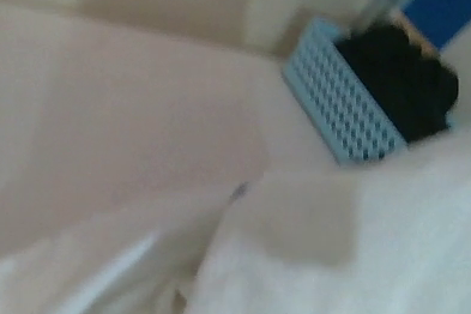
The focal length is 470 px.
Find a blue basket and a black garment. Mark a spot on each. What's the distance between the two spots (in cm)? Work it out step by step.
Blue basket: pixel (352, 125), depth ≈ 58.1 cm
Black garment: pixel (411, 85), depth ≈ 63.6 cm
Offset in the image plane ≈ 12.1 cm
Depth offset = 63.6 - 58.1 = 5.5 cm
Distance = √(offset in the image plane² + depth offset²) = √(12.1² + 5.5²) = 13.3 cm
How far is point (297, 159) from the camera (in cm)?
55.8
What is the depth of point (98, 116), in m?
0.43
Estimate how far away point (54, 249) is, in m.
0.32
